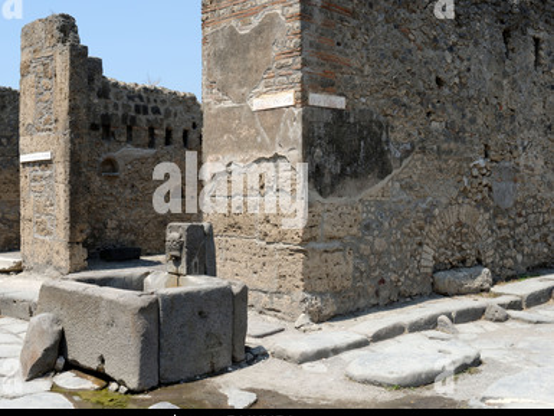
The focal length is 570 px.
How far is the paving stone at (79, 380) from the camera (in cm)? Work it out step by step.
Endpoints: (52, 381), (105, 381)
Real size ~ 36.5 cm
Size in pixels = 105 - 52 = 53 px
Depth = focal length * real size / size in pixels = 570 * 36.5 / 53 = 392.5 cm
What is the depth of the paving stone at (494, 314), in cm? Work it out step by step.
Endpoints: (483, 315), (509, 316)
Real size ~ 26.9 cm
Size in pixels = sqrt((509 - 483)**2 + (316 - 315)**2) = 26 px
Depth = focal length * real size / size in pixels = 570 * 26.9 / 26 = 589.7 cm
